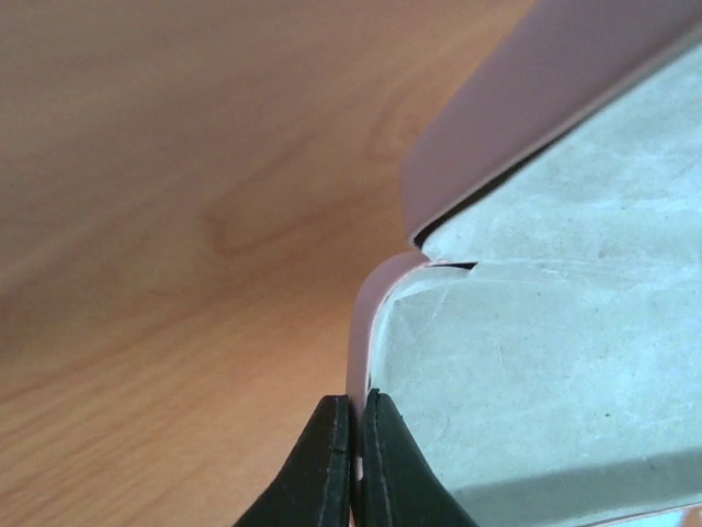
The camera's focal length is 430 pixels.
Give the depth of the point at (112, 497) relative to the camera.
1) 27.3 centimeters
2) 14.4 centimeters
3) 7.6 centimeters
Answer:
2
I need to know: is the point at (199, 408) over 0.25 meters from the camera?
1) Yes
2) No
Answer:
2
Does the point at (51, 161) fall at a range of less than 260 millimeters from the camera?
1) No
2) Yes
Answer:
2
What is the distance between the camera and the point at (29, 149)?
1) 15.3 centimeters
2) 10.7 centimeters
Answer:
1
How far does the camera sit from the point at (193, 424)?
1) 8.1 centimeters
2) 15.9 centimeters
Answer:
2
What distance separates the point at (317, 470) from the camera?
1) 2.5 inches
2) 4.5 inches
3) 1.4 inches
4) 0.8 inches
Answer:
1
